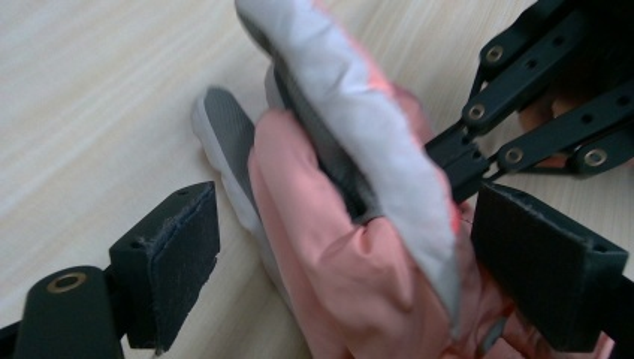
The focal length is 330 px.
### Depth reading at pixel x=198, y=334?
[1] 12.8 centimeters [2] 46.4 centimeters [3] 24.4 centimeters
1

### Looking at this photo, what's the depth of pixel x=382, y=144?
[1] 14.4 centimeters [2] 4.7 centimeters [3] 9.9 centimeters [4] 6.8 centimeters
3

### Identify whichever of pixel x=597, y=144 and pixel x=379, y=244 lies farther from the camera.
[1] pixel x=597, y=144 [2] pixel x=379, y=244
1

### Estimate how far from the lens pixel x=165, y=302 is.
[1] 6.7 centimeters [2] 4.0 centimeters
1

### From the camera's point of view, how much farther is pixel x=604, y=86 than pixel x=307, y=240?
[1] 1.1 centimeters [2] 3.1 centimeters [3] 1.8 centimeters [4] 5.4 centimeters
2

